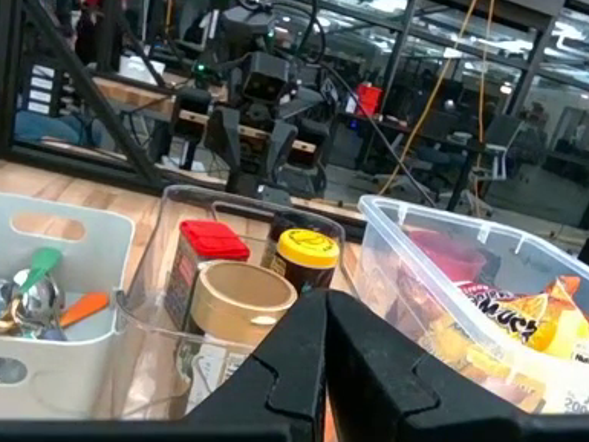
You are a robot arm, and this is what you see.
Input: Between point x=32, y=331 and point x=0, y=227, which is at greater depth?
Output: point x=0, y=227
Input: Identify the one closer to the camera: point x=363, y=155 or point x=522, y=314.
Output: point x=522, y=314
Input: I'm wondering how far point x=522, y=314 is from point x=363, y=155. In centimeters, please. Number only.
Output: 437.3
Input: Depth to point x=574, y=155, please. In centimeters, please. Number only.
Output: 479.9
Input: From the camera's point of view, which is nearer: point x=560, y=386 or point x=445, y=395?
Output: point x=445, y=395
